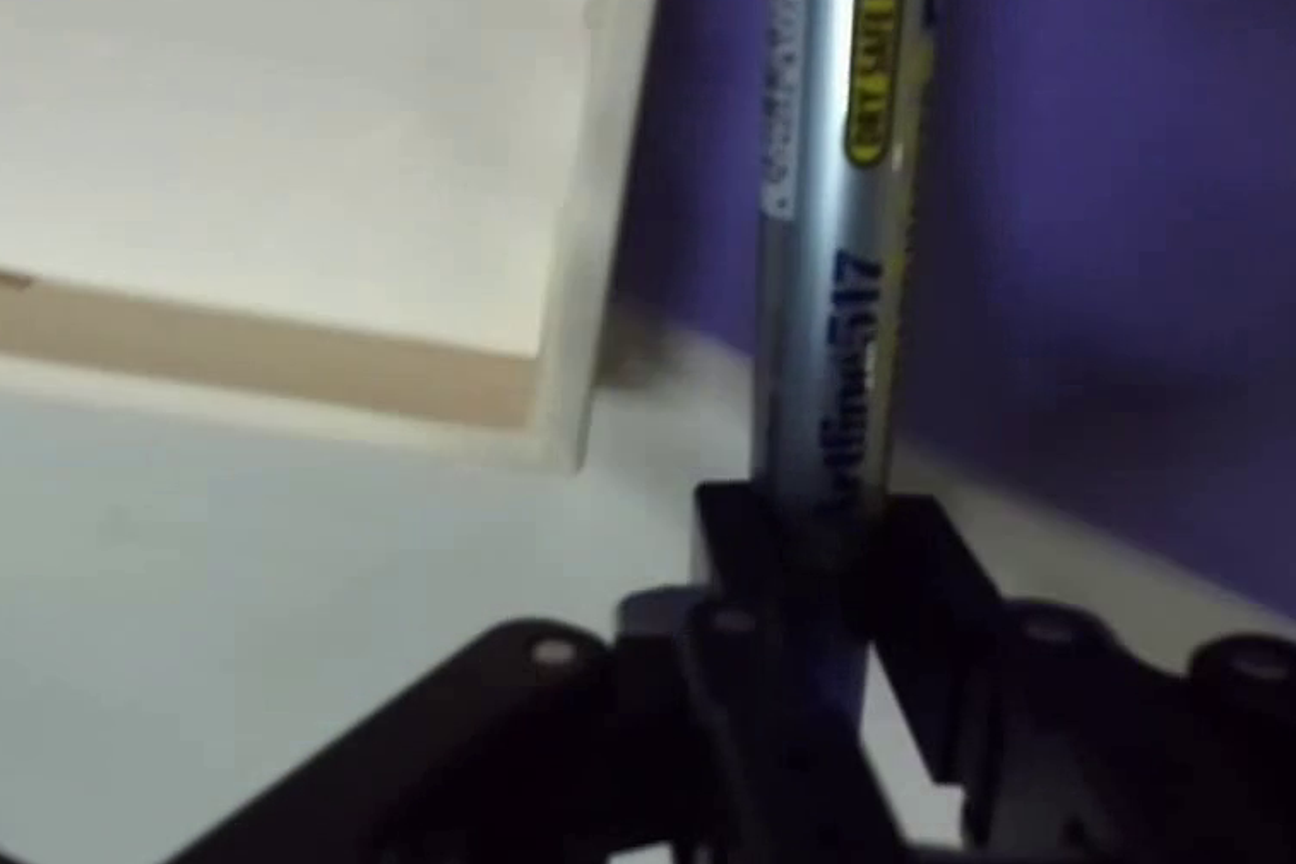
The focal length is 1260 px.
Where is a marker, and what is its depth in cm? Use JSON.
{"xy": [860, 223], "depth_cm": 14.5}
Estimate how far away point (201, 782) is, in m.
0.264
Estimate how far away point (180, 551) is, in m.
0.231
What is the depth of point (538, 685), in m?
0.114
